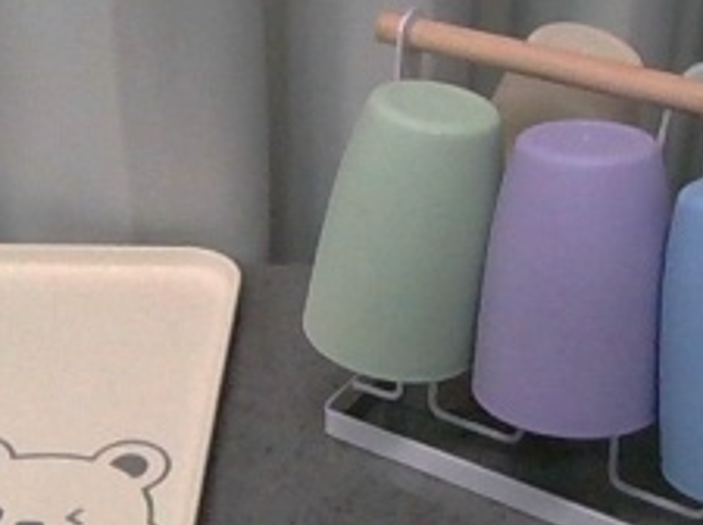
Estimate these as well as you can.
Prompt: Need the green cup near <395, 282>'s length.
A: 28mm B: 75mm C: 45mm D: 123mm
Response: D

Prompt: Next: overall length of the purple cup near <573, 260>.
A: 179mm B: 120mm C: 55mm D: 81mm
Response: B

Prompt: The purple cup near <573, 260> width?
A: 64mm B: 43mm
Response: A

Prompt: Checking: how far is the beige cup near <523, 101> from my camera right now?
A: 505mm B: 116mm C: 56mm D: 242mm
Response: A

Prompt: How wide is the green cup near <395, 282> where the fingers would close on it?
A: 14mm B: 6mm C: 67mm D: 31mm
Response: C

